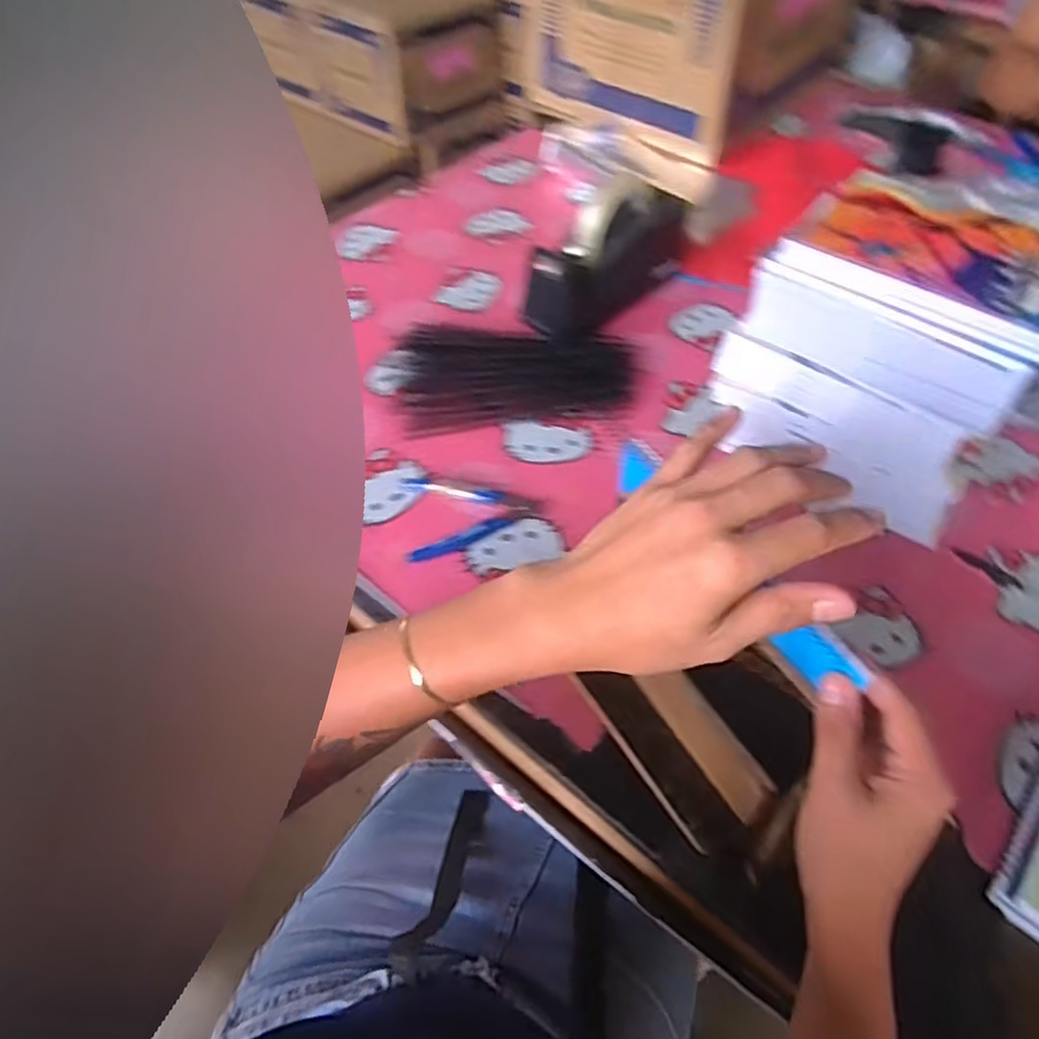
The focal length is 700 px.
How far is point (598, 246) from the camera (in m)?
0.704
